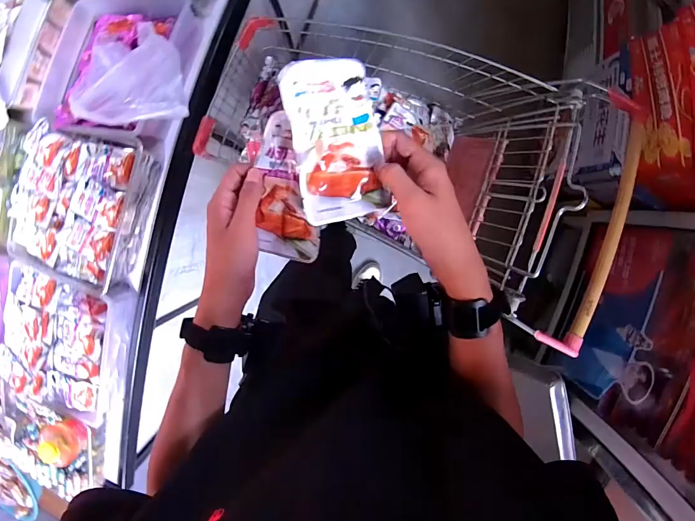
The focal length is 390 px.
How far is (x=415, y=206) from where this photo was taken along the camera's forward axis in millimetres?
309

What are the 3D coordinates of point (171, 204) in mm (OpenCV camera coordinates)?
(-353, -121, 730)

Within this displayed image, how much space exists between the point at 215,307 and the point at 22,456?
2.821ft

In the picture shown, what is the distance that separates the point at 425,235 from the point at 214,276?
0.628ft

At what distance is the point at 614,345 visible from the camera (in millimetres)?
883

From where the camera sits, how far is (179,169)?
0.716m

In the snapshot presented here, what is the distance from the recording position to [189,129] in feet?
2.293

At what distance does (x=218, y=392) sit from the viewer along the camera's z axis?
355mm

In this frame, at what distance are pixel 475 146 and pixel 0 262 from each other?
1115 millimetres

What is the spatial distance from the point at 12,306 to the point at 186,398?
2.089 feet

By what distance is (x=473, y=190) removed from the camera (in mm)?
778

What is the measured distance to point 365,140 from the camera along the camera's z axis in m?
0.331

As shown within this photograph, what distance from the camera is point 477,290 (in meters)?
0.318

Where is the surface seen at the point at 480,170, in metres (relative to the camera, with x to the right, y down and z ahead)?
(0.287, -0.195, 0.786)

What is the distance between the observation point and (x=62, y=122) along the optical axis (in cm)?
57.3

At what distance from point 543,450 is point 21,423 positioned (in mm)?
1462

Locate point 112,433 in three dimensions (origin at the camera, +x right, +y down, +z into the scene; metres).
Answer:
(-0.581, 0.426, 0.770)

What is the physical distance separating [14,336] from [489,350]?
906 mm
